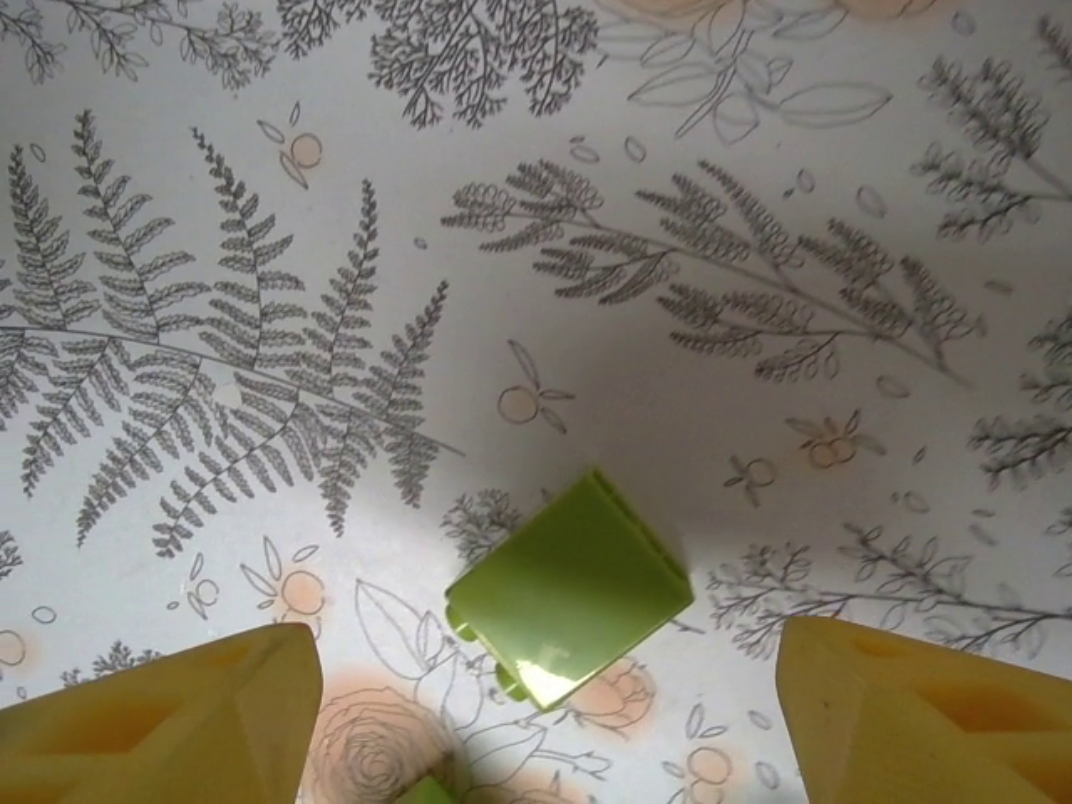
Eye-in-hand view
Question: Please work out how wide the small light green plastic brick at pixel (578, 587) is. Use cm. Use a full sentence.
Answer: The span of the small light green plastic brick at pixel (578, 587) from edge to edge is 3.9 centimetres.

